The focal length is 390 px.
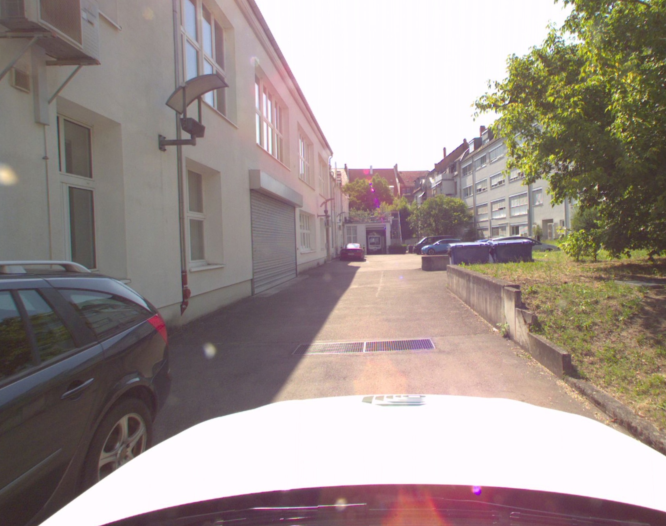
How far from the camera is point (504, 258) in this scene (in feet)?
36.9

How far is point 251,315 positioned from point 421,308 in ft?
12.4

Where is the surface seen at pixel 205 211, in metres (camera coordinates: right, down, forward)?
(-3.05, -1.25, 10.16)

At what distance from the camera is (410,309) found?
8.70 meters

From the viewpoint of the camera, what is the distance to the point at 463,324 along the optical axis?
22.6 ft

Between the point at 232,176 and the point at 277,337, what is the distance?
5.48 m

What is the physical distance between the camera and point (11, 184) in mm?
4486

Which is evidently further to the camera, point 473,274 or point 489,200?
point 489,200

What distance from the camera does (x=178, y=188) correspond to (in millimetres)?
7873

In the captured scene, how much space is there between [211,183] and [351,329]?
5398 mm

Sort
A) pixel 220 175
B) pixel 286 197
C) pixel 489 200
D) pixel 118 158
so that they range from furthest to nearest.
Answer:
pixel 489 200 > pixel 286 197 > pixel 220 175 > pixel 118 158

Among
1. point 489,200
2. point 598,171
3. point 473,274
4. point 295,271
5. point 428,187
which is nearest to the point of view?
point 598,171

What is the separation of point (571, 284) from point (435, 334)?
232 cm

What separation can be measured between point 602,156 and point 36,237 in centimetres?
815

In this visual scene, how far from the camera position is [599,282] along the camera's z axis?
584cm

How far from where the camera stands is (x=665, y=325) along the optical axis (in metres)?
4.05

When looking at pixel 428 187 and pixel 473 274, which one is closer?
pixel 473 274

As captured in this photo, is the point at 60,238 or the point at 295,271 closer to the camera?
the point at 60,238

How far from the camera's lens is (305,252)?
21.7 metres

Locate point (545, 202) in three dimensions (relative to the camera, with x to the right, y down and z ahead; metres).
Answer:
(19.45, -5.42, 33.40)

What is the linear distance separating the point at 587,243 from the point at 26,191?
31.0 feet

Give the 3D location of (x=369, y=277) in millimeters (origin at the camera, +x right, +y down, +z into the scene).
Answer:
(1633, 617, 16675)

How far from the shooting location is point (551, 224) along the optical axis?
3155 centimetres
